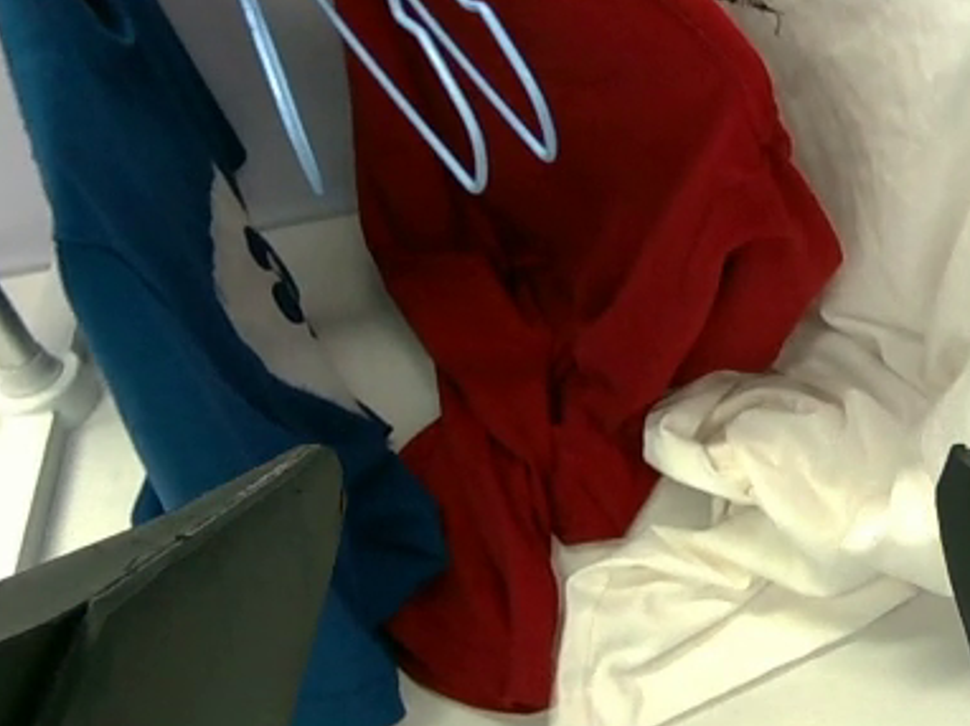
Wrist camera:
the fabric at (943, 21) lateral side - right
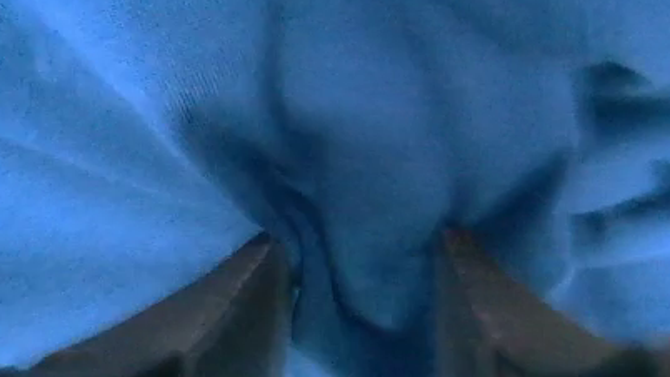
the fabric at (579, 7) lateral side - right
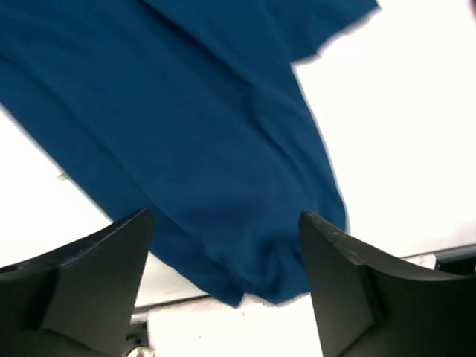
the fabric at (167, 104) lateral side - left
